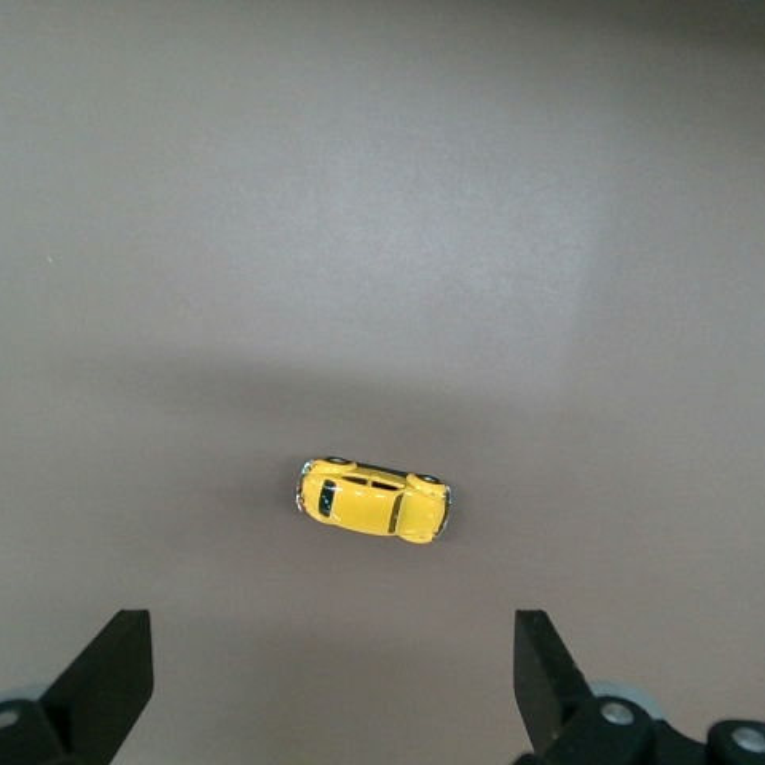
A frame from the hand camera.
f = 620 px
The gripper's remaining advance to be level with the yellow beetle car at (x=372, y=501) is 26.0 centimeters.
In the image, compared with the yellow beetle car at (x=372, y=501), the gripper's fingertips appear lower.
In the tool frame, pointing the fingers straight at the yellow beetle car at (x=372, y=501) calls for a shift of 0.9 centimeters right and 3.8 centimeters down.
